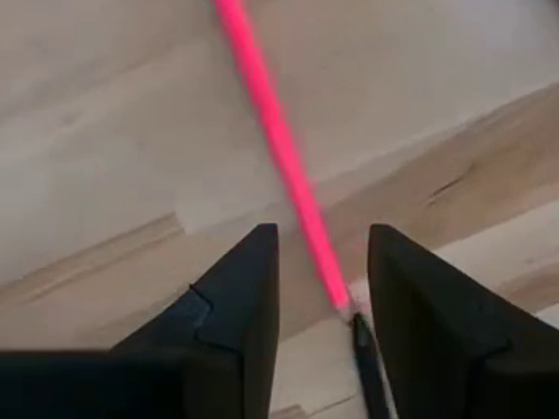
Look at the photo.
To line the gripper up with the pink pen at column 254, row 77, it needs to move 2 cm left.
As far as I can tell, the pink pen at column 254, row 77 is 18 cm from the camera.
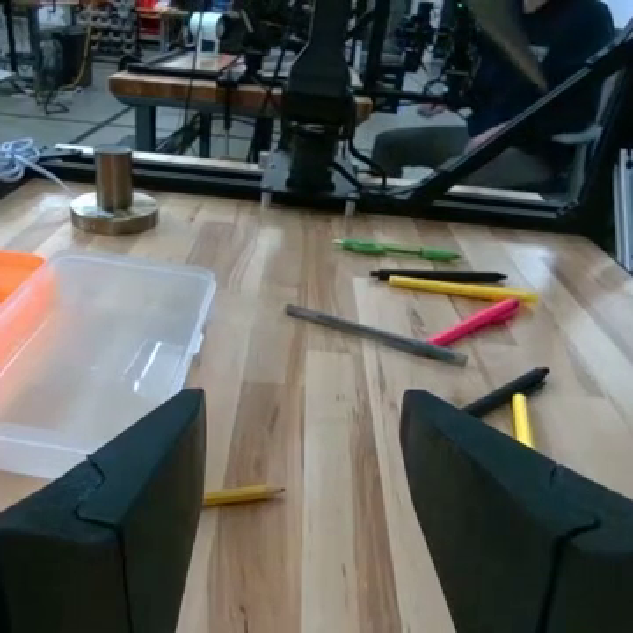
To line the gripper up with the box at column 72, row 359, it needs to move 14 cm left.
As far as I can tell, the box at column 72, row 359 is 40 cm from the camera.
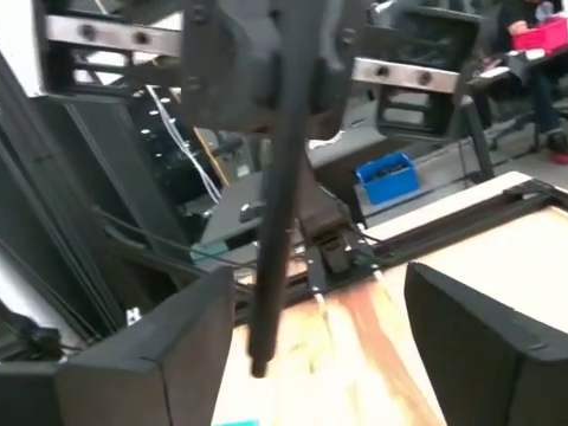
To line the gripper up with the held pen at column 278, row 201, it needs to move 1 cm left.
As far as I can tell, the held pen at column 278, row 201 is 10 cm from the camera.
